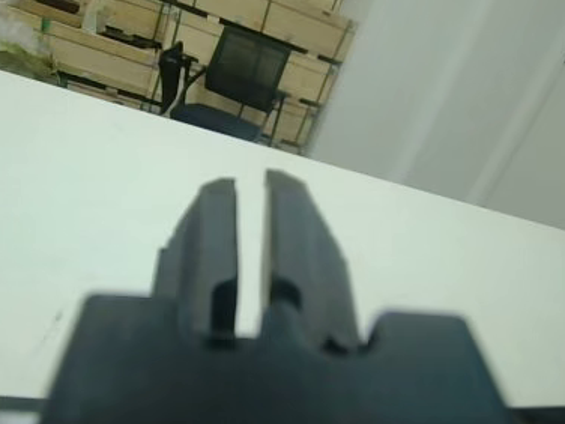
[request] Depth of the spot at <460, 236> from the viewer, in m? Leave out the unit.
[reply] 0.599
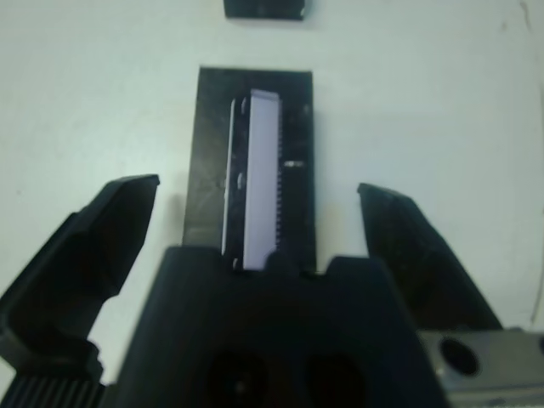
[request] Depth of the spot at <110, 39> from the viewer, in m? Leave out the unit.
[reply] 0.157
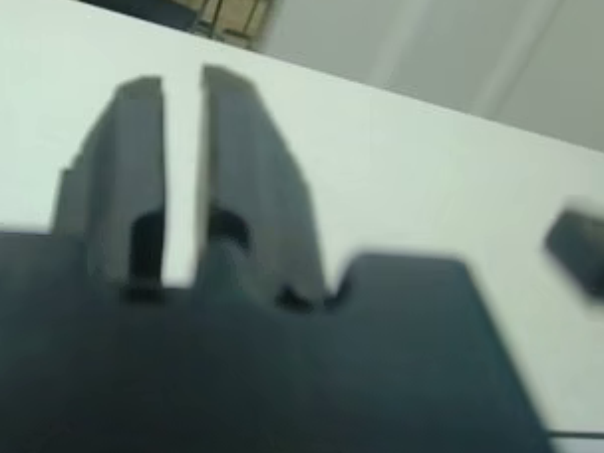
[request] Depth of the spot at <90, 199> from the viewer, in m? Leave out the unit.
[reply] 0.077
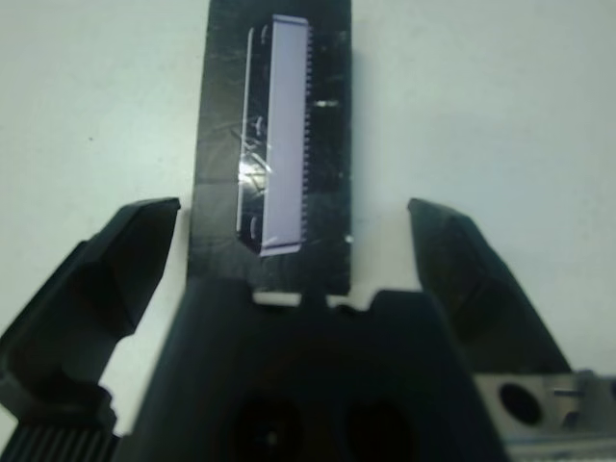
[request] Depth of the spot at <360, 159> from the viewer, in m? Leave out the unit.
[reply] 0.126
